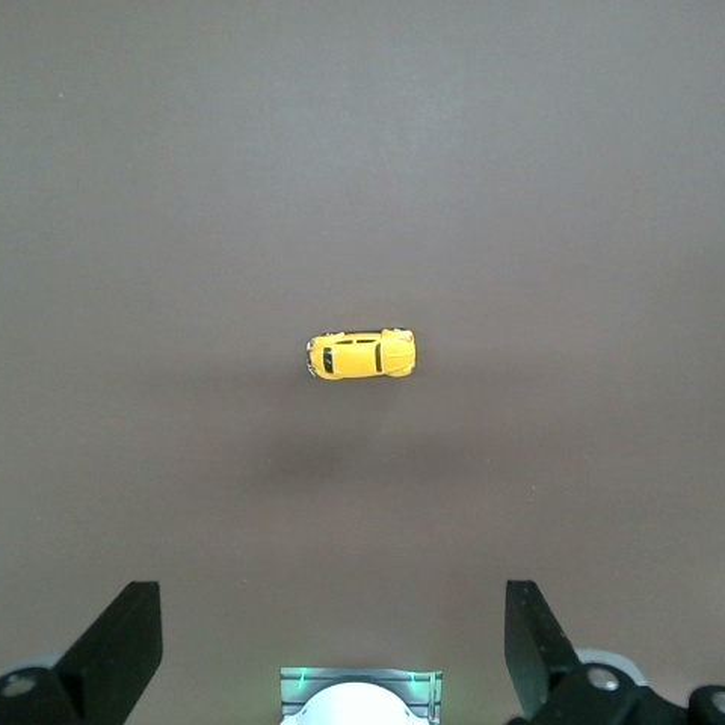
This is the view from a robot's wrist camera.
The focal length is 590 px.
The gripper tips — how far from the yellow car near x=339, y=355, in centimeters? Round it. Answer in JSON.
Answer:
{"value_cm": 42}
